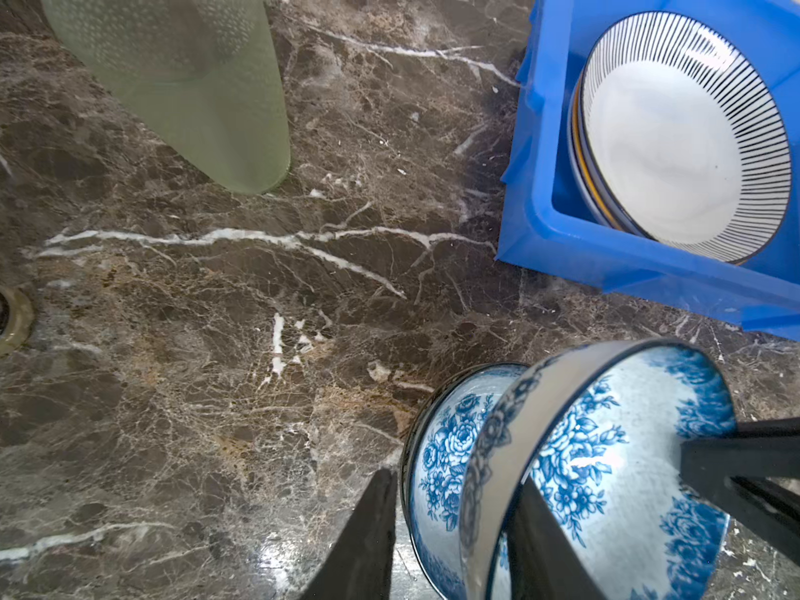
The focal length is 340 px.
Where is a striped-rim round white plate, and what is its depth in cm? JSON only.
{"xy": [687, 142], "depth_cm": 30.8}
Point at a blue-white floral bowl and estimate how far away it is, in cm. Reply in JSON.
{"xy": [587, 426], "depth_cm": 14.9}
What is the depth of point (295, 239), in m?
0.248
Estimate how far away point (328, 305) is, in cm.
24.6
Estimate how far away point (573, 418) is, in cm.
15.0
